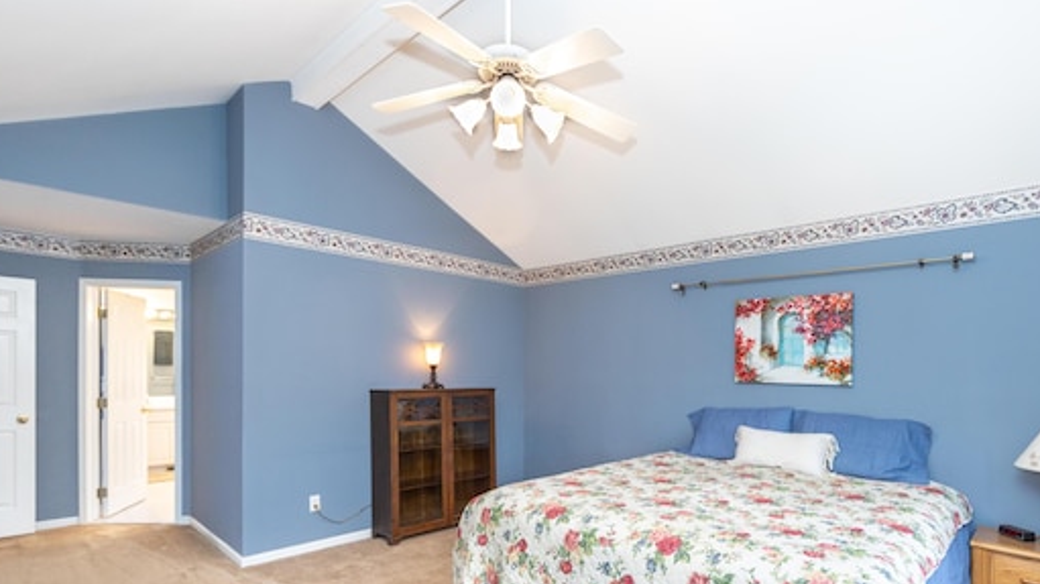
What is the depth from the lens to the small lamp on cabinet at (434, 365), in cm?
436.3
